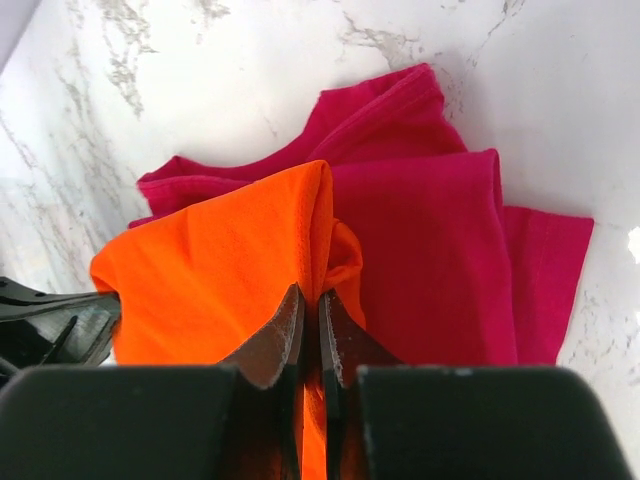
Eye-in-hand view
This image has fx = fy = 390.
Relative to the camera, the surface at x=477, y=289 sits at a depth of 6.3 inches.
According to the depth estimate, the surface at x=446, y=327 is 6.7 inches from the camera.
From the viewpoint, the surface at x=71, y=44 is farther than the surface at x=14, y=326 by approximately 2.2 inches.
